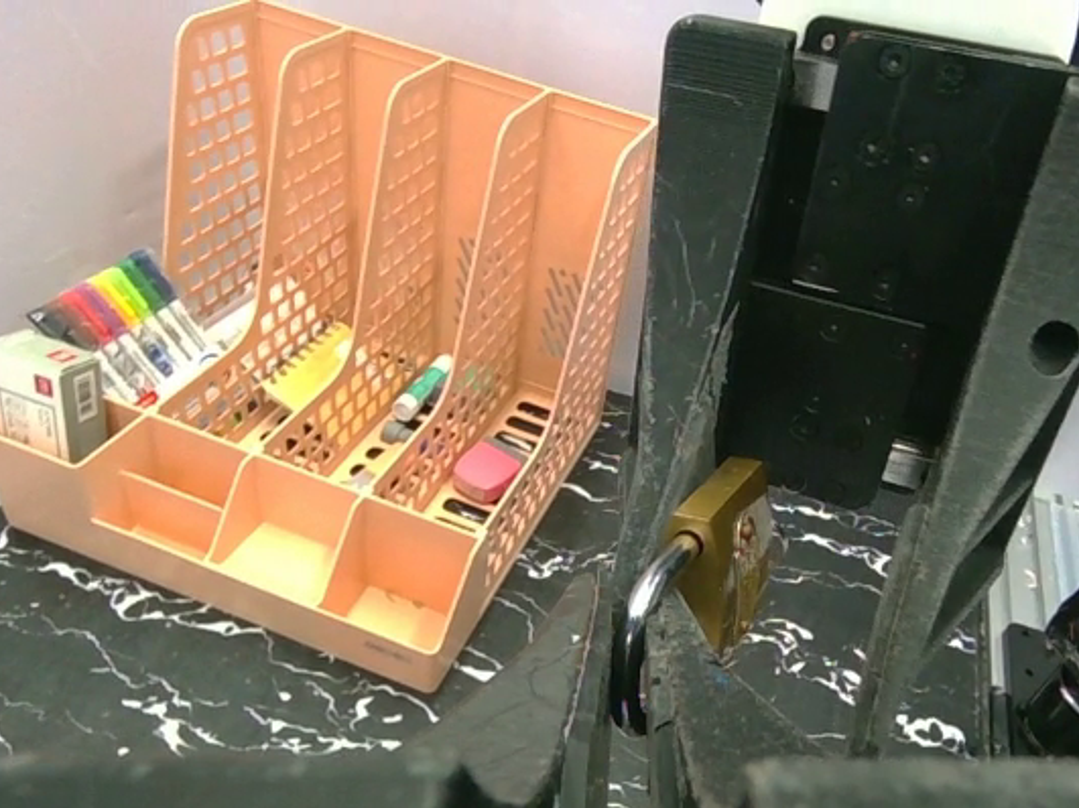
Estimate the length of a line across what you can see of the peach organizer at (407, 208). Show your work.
Real size ~ 40.6 cm
Opposite edges: (210, 601), (432, 54)
Size in the image = sqrt((432 - 210)**2 + (601 - 54)**2) = 590 px
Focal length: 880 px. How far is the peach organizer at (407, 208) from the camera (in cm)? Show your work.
Depth = focal length * real size / size in the image = 880 * 40.6 / 590 = 60.6 cm
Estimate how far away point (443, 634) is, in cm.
54.3
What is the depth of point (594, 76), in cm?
70.1
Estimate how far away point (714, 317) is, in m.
0.160
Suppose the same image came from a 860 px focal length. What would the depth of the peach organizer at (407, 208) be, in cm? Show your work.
Depth = focal length * real size / size in the image = 860 * 40.6 / 590 = 59.2 cm
